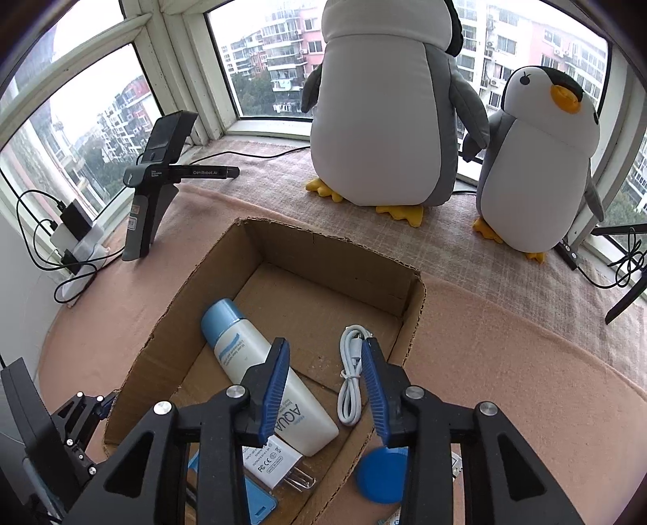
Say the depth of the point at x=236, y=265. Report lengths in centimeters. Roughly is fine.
22 centimeters

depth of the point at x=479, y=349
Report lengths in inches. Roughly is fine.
7 inches

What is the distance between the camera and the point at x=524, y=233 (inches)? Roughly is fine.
8 inches

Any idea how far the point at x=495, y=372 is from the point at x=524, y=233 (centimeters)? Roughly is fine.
15 centimeters

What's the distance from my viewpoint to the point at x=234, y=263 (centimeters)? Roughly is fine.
22 centimeters

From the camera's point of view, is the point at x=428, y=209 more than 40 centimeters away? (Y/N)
N

